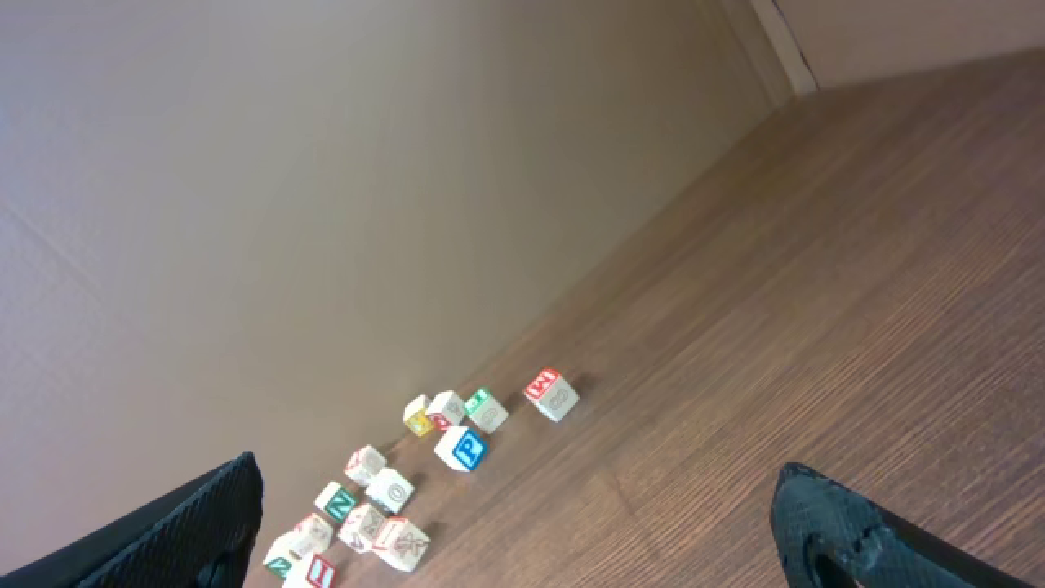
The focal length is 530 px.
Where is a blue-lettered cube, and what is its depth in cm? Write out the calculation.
Pixel: (459, 448)
Endpoints: (445, 432), (478, 465)
Apparent span = √((478 - 445)² + (465 - 432)²) = 47 px
Physical span ≈ 4.2 cm
Distance from the camera = focal length · physical span / apparent span = 530 · 4.2 / 47 = 47.4 cm
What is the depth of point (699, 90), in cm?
64.6
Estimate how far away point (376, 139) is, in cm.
56.1
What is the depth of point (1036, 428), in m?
0.23
